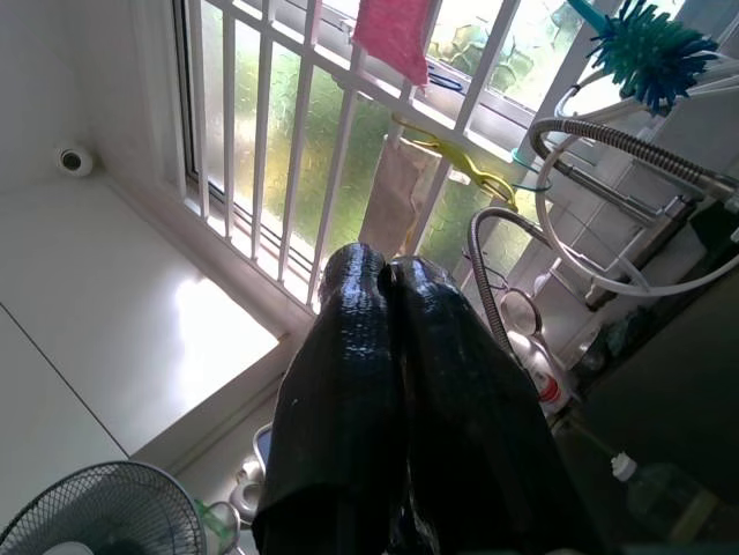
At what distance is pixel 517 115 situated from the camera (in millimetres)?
662

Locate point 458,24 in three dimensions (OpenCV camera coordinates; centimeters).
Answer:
(13.2, -35.6, 66.7)

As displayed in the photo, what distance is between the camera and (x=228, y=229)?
3.853 ft

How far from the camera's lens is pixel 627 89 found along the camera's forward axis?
0.377 m

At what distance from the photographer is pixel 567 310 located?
67.7 centimetres

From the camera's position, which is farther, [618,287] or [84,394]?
[84,394]

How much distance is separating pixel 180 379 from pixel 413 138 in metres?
0.760

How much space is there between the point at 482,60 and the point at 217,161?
0.761m

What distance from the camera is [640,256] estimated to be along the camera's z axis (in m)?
0.519

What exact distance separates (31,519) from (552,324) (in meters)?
0.901

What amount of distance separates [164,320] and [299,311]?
1.132 ft

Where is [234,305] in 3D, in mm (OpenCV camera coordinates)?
(-353, 96, 1211)

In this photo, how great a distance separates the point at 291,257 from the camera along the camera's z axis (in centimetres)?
110.3

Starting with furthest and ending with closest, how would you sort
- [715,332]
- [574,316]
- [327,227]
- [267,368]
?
1. [267,368]
2. [327,227]
3. [574,316]
4. [715,332]

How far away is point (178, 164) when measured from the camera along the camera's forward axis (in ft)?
3.950

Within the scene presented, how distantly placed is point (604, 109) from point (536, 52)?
0.836 ft

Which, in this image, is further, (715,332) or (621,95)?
(715,332)

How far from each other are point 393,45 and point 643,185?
0.391 m

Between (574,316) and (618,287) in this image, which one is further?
(574,316)

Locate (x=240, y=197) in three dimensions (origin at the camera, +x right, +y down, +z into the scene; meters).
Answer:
(-0.319, -0.180, 1.146)

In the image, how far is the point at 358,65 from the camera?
73.4 cm

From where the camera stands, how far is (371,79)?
0.735 meters

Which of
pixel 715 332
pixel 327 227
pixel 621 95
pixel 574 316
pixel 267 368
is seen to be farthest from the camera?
pixel 267 368
